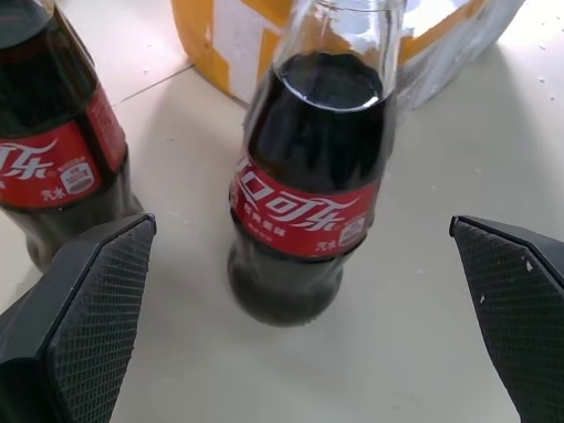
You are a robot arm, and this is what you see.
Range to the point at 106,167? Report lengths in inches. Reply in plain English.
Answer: 6.6 inches from the camera.
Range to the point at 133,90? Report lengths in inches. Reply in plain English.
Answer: 11.4 inches from the camera.
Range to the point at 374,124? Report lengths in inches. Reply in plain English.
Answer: 5.1 inches from the camera.
